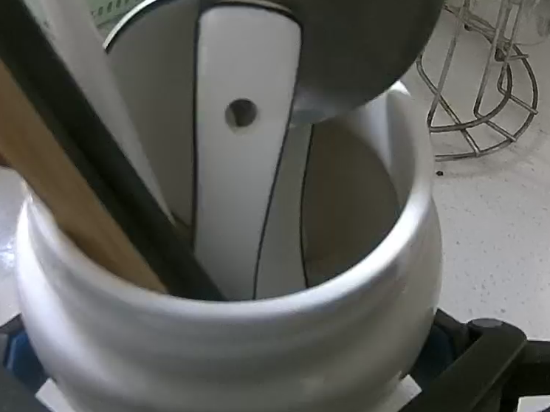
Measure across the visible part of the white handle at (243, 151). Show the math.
Real size ≈ 1.4 cm
Edge pixels: (196, 148), (280, 155)
Size in pixels = sqrt((280 - 196)^2 + (155 - 148)^2) = 84 px
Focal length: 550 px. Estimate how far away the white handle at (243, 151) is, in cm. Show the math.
Distance = focal length * real size / size in pixels = 550 * 1.4 / 84 = 9.2 cm
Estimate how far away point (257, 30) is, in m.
0.085
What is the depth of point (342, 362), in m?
0.072
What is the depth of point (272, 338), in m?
0.066
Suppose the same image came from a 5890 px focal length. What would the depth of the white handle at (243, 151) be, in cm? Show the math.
Distance = focal length * real size / size in pixels = 5890 * 1.4 / 84 = 98.2 cm
